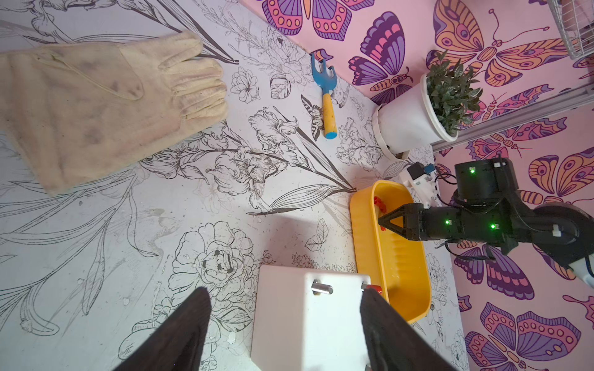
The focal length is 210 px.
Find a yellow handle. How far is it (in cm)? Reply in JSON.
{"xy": [331, 133], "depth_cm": 43.5}
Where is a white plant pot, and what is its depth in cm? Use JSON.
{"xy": [407, 125], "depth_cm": 51.2}
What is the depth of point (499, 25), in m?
0.444
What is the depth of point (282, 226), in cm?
34.0
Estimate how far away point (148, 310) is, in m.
0.223
